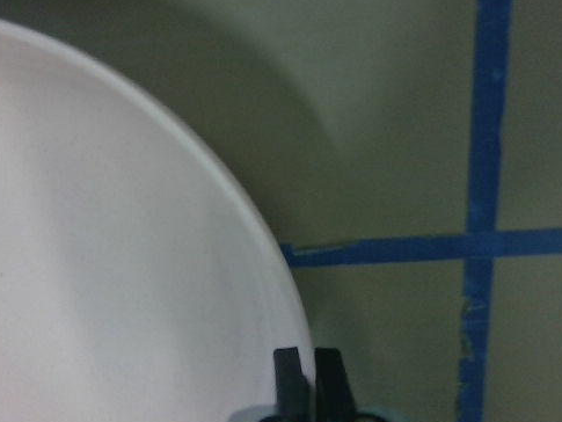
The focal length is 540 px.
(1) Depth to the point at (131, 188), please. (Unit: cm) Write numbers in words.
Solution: Eighteen centimetres.
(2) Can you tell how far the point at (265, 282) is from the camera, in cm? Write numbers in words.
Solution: Seventeen centimetres.
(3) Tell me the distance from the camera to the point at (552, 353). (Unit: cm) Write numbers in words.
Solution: Twenty-two centimetres.
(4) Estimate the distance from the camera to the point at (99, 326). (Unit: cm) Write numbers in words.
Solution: Twenty-one centimetres.
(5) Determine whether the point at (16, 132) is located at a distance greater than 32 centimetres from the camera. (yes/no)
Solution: No.
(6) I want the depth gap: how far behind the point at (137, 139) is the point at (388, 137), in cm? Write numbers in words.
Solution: Three centimetres.
